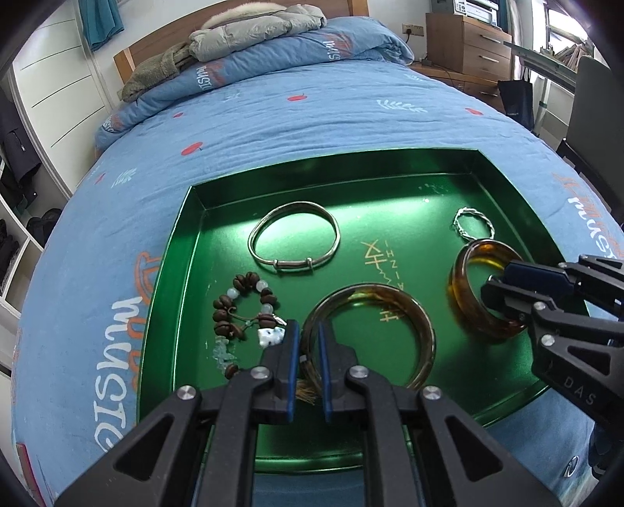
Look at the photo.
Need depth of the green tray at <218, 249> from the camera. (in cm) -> around 19.1 centimetres
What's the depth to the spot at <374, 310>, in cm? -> around 14.2 centimetres
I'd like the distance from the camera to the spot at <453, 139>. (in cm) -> around 26.5 centimetres
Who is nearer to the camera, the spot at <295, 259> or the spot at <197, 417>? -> the spot at <197, 417>
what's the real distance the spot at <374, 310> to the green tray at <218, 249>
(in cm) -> around 13.2 centimetres
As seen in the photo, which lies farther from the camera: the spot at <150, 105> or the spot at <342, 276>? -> the spot at <150, 105>
